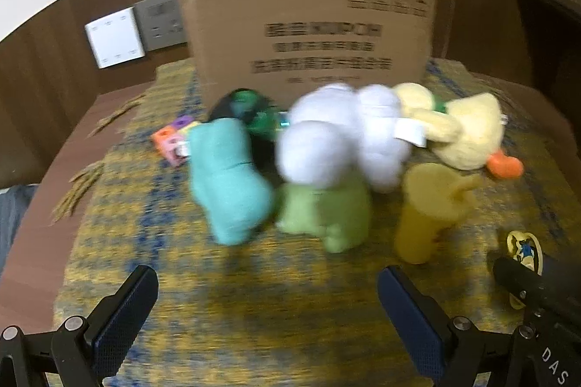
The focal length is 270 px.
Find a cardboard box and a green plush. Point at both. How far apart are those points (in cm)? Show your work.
Cardboard box: at (281, 31), depth: about 19.8 cm
Green plush: at (334, 215), depth: about 14.7 cm
Gap across the image: about 15.2 cm
Depth gap = 19.8 - 14.7 = 5.1 cm
Straight-line distance = sqrt(gap across the image^2 + depth gap^2) = sqrt(15.2^2 + 5.1^2) = 16.0 cm
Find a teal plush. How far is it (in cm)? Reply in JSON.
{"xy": [235, 197], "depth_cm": 13.7}
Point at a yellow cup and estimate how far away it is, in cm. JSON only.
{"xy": [438, 197], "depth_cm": 11.6}
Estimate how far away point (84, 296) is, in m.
0.152
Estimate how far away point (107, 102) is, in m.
0.372
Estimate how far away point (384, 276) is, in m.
0.099
